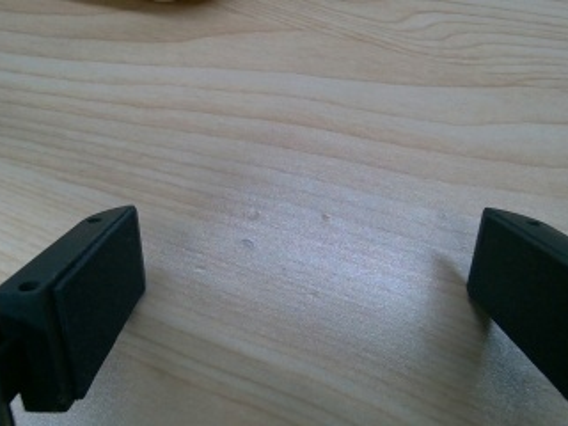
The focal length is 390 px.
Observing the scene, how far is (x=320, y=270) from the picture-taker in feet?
0.326

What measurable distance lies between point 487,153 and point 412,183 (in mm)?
27

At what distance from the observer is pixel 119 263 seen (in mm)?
76

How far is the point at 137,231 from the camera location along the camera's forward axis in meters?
0.083

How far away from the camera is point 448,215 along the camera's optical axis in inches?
4.24

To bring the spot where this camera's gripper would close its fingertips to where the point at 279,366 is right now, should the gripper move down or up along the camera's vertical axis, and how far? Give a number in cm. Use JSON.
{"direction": "down", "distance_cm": 2.9}

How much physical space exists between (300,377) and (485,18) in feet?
0.470

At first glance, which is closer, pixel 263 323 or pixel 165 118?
pixel 263 323

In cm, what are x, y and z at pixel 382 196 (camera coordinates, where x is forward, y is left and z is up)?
(11.0, -2.8, 0.5)

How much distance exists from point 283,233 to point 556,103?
0.331ft

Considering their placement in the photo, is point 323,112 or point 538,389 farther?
point 323,112

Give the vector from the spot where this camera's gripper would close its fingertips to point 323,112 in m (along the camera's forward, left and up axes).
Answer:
(0.011, -0.007, 0.038)

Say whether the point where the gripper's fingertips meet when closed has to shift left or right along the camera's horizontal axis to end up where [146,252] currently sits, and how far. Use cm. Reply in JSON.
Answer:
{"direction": "left", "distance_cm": 4.2}

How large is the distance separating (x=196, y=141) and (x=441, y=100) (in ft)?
0.263

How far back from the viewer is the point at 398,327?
9.4 cm

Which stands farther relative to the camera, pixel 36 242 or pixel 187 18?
pixel 187 18

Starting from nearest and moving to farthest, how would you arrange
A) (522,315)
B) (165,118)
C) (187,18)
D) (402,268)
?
(522,315) → (402,268) → (165,118) → (187,18)

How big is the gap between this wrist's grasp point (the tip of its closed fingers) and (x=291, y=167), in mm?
20

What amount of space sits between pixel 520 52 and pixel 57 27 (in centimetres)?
16.8

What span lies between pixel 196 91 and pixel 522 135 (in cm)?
10.5

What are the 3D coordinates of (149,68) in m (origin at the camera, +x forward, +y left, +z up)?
(0.131, 0.046, 0.050)

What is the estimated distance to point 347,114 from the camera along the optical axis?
4.85 inches

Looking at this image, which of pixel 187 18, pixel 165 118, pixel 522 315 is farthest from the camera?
pixel 187 18

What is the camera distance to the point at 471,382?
8.8 centimetres

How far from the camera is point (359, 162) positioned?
0.378 ft

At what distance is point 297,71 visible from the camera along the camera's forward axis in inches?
5.17

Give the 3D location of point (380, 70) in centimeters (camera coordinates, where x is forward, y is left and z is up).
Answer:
(13.2, -3.3, 4.9)
